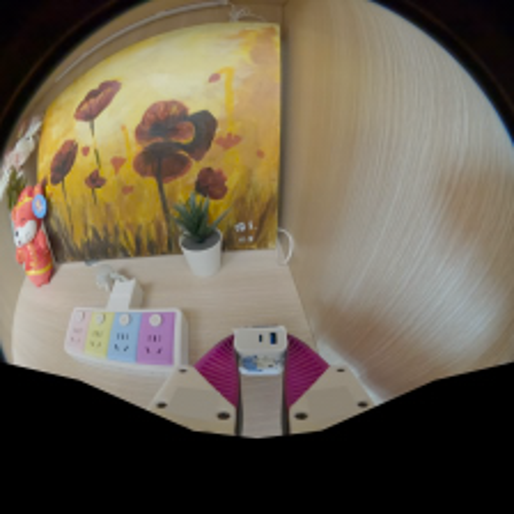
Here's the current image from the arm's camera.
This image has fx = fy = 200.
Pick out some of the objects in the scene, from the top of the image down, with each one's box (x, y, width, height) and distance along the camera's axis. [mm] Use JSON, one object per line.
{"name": "potted green plant", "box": [174, 190, 55, 88], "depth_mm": 268}
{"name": "white power adapter", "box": [106, 280, 36, 32], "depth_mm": 214}
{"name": "colorful power strip", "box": [64, 307, 124, 65], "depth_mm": 172}

